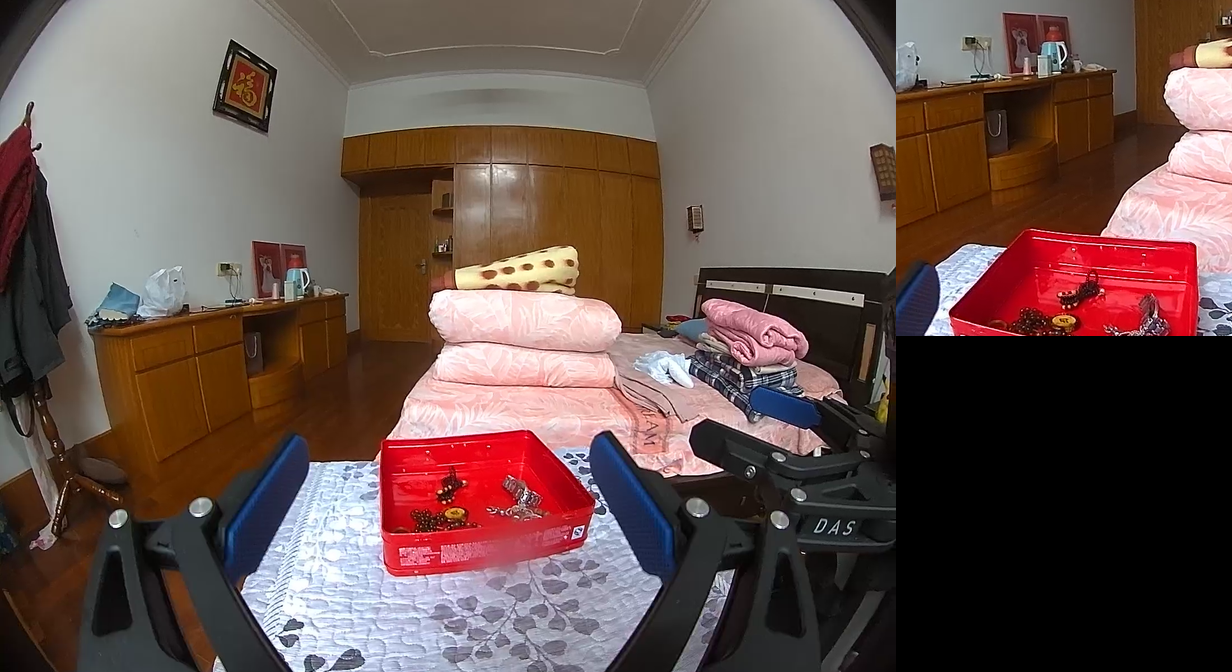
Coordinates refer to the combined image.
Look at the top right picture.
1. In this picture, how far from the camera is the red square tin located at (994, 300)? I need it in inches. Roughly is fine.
I'd say 19 inches.
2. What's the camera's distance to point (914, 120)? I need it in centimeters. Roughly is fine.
I'd say 173 centimeters.
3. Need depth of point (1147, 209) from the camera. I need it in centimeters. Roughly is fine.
96 centimeters or so.
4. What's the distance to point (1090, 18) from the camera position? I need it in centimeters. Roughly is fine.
I'd say 354 centimeters.
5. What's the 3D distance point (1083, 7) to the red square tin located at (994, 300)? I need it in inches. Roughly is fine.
Estimated: 134 inches.
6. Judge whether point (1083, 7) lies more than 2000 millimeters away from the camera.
yep
